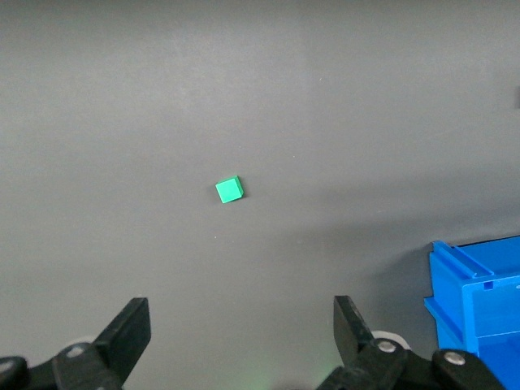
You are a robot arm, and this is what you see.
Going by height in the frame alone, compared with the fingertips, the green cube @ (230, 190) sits higher.
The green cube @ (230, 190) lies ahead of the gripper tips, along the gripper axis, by 15.9 inches.
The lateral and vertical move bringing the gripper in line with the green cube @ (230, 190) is 1.9 inches left and 1.6 inches up.
